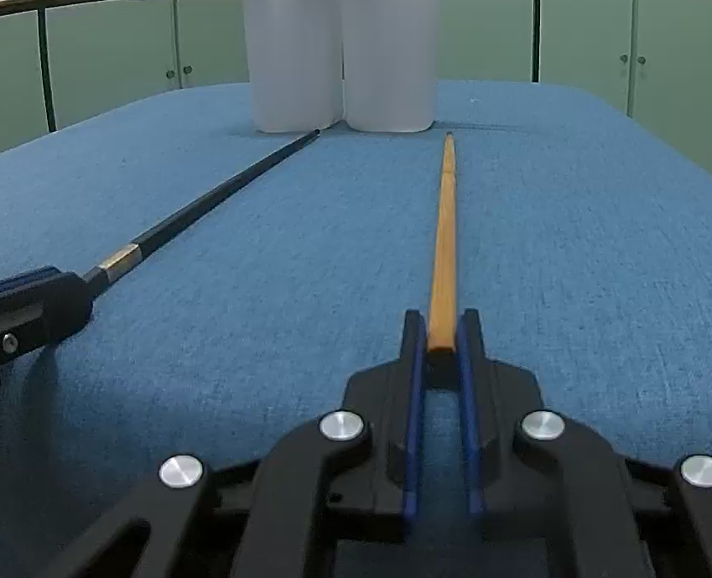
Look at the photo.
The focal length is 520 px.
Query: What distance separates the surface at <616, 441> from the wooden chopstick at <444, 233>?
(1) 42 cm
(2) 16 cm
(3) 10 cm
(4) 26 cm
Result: (3)
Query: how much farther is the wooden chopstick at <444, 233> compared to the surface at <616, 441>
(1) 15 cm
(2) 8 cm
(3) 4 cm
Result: (2)
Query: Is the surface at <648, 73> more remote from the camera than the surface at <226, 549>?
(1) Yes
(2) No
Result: (1)
